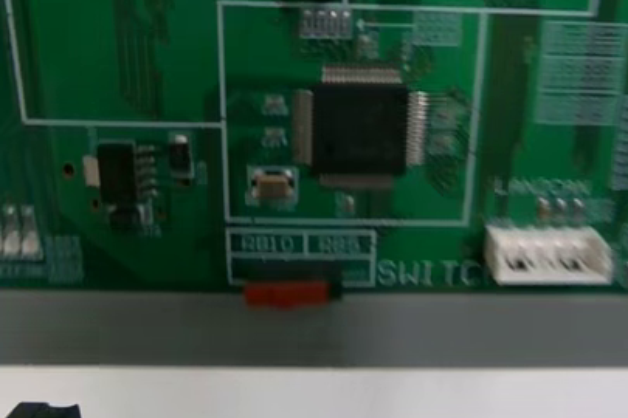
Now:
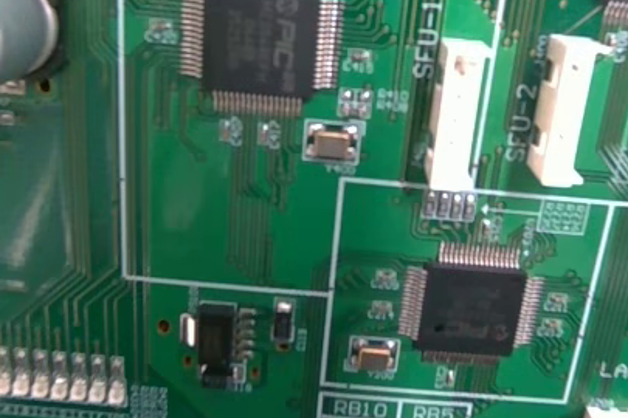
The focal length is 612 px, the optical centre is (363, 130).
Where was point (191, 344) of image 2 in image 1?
[97, 187]
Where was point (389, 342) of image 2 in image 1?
[287, 171]
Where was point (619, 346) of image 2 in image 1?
[510, 160]
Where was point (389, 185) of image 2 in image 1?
[266, 5]
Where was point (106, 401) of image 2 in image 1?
[21, 253]
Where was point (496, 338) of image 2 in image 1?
[385, 156]
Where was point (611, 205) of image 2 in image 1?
[482, 12]
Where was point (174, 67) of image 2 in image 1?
out of view
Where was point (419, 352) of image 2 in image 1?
[315, 178]
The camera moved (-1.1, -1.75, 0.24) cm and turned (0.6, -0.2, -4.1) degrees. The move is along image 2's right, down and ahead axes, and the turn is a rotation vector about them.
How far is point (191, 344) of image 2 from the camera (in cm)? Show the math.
Match in image 1: (97, 187)
Lens distortion: small
With the camera's turn undone = (97, 187) rotated by (-0.6, 0.2, 4.1) degrees = (96, 174)
Disparity in y = 174 - 344 = -170 px
Pixels from centre = 174 - 130 = 44 px
Depth = (focal length * move down - pixels from centre * move ahead) / disparity = (612 * (-1.75) - 44 * 0.24) / (-170) = (-1071 - 10.56) / (-170) = -1081.56 / (-170) = 6.4 cm
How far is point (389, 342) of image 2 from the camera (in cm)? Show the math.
Match in image 1: (287, 171)
Lens distortion: small
With the camera's turn undone = (287, 171) rotated by (-0.6, 0.2, 4.1) degrees = (286, 172)
Disparity in y = 172 - 342 = -170 px
Pixels from centre = 172 - 130 = 42 px
Depth = (focal length * move down - pixels from centre * move ahead) / disparity = (612 * (-1.75) - 42 * 0.24) / (-170) = (-1071 - 10.08) / (-170) = -1081.08 / (-170) = 6.4 cm
